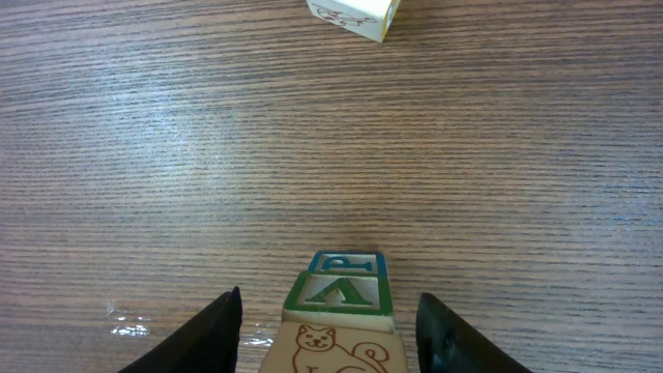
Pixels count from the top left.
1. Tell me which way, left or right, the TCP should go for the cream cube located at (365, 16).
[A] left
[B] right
[B] right
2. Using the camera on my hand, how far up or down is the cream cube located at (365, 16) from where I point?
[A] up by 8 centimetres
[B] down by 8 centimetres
[A] up by 8 centimetres
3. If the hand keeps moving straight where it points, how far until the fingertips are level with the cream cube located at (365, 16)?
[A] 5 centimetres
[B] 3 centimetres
[A] 5 centimetres
